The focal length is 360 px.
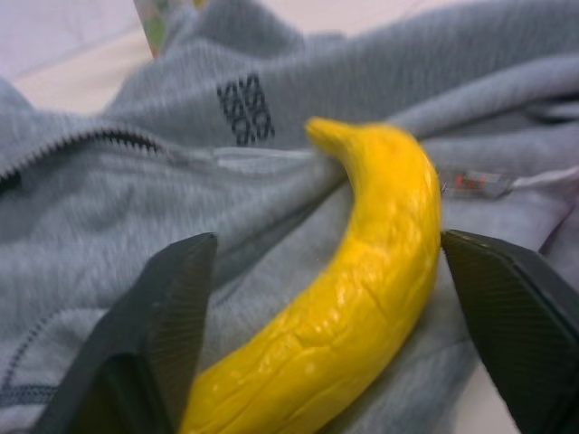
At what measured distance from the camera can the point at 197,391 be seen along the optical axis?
0.249 feet

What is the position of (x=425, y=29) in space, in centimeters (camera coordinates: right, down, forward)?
(5.8, -8.1, 15.1)

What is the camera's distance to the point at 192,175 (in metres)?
0.156

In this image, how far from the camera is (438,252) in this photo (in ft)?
0.298

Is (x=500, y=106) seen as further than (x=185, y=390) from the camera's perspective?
Yes

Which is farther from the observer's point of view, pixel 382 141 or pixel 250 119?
pixel 250 119

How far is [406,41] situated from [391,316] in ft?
0.411

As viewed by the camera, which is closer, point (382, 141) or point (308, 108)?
point (382, 141)

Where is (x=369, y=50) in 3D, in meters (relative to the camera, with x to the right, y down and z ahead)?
(0.036, -0.075, 0.157)

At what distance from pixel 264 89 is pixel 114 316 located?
13.4 cm

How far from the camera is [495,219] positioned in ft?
0.372

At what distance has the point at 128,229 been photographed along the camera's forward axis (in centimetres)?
13.6

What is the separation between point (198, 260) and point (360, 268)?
0.038m

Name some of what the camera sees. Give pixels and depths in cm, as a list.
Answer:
- small printed logo [242,108]: 17.0 cm

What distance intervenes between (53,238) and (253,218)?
3.03 inches

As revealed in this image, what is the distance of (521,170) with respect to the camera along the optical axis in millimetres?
119

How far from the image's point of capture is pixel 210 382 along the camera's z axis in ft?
0.250

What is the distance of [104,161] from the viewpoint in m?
0.153
